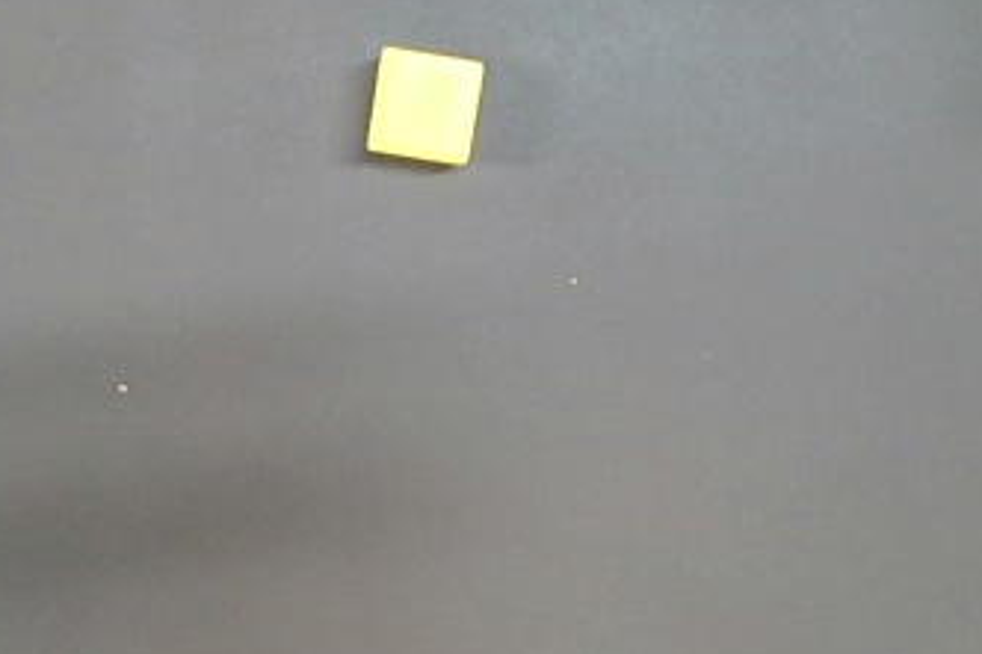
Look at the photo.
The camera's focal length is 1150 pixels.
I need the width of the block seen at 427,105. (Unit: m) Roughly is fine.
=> About 0.05m.
